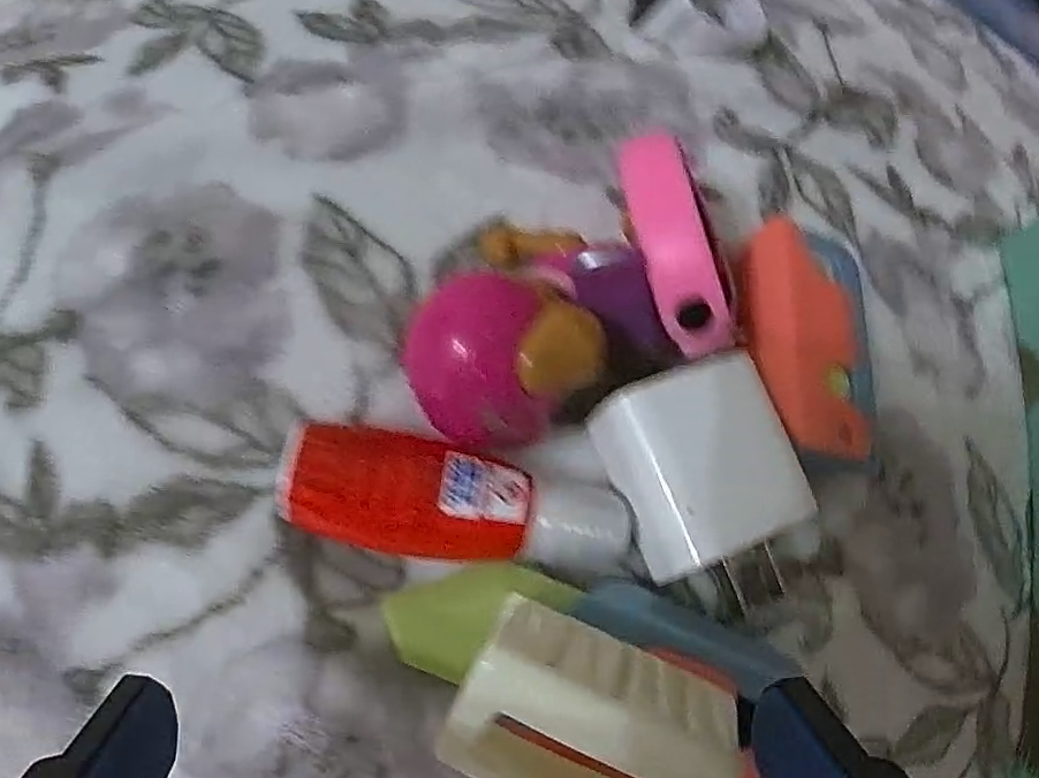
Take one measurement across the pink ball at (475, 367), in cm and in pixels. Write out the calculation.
Physical span ≈ 3.7 cm
Edge pixels: (468, 273), (481, 446)
Span in the image = √((481 - 468)² + (446 - 273)²) = 173 px
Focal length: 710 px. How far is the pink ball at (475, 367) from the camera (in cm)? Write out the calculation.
Depth = focal length · physical span / span in the image = 710 · 3.7 / 173 = 15.2 cm
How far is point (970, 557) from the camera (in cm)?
18.1
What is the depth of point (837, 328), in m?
0.170
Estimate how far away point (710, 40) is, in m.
0.198
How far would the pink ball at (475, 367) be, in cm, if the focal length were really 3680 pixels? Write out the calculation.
Depth = focal length · physical span / span in the image = 3680 · 3.7 / 173 = 78.7 cm
